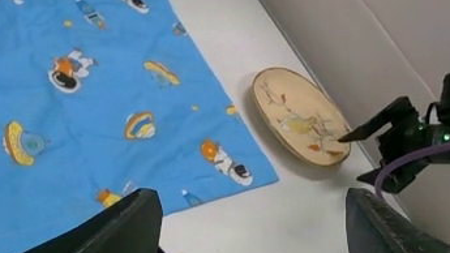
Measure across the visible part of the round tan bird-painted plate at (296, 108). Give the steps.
Actual size ≈ 19.5 cm
Edges: (262, 72), (341, 160)
Apparent size = √((341 − 262)² + (160 − 72)²) = 118 px
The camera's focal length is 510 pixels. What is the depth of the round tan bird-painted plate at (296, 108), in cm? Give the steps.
Distance = focal length × actual size / apparent size = 510 × 19.5 / 118 = 84.3 cm
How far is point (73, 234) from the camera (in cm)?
10.5
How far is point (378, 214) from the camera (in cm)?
11.7
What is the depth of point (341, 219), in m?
0.77
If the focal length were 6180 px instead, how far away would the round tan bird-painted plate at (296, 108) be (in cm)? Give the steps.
Distance = focal length × actual size / apparent size = 6180 × 19.5 / 118 = 1021.3 cm
